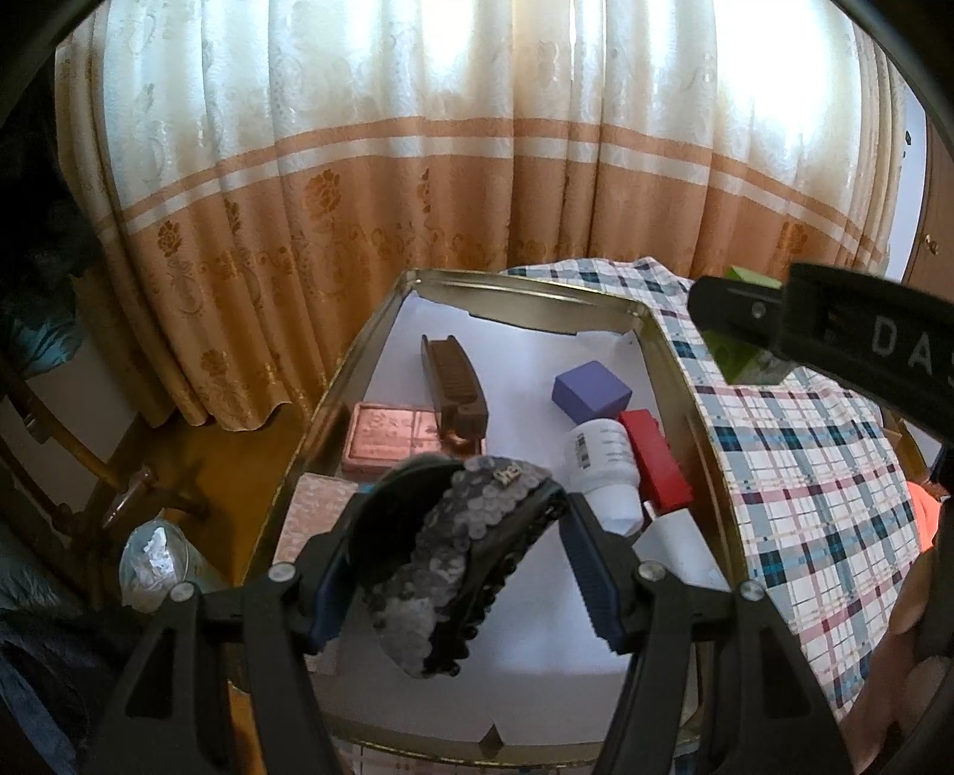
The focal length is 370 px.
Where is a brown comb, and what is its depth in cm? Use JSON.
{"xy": [458, 399], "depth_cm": 18.1}
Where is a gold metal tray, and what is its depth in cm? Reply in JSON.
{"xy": [541, 305], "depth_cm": 28.0}
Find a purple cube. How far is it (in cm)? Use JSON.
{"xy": [588, 391], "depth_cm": 21.7}
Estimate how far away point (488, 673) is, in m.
0.121
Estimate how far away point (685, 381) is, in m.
0.192
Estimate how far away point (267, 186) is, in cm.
49.2
